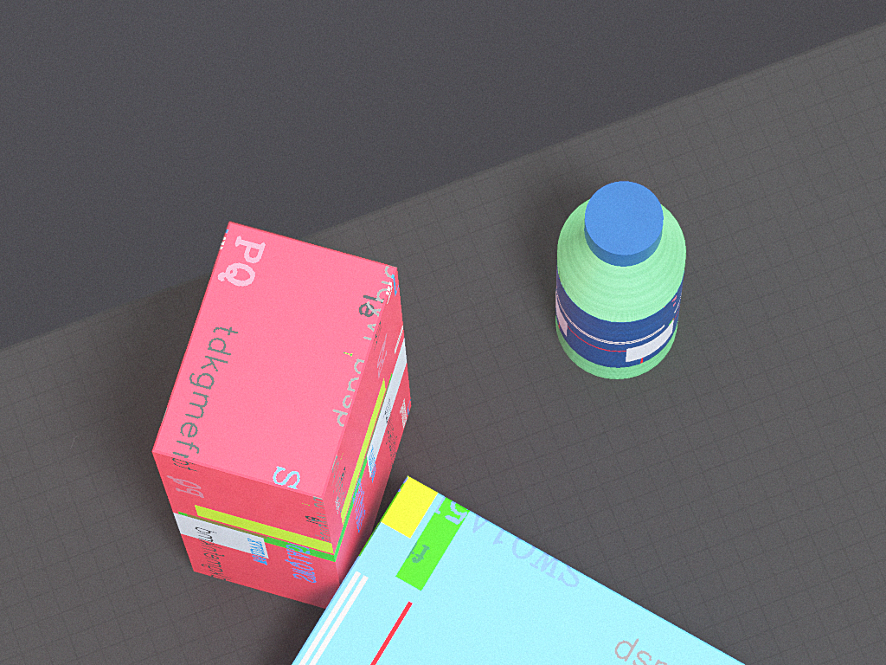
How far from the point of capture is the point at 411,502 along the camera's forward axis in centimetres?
135.1

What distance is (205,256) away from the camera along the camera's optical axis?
7.136 feet

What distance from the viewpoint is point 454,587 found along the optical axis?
1339mm

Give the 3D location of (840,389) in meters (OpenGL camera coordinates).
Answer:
(0.163, -0.023, -1.426)

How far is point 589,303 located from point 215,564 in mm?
183

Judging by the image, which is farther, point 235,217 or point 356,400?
point 235,217

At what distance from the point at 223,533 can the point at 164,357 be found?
0.419 feet

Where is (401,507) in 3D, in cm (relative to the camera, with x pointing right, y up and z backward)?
(-1.6, -6.8, -135.0)

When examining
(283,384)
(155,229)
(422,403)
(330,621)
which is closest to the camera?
(283,384)

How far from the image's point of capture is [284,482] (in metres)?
1.243

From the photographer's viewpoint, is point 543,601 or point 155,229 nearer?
point 543,601

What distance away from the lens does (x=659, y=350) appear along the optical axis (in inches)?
55.68

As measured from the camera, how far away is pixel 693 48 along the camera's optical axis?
221.3 centimetres

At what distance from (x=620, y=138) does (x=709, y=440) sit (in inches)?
5.41

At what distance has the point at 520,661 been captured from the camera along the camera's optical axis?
4.361ft

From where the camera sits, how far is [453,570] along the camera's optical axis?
1.341 metres

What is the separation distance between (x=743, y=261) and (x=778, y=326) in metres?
0.032
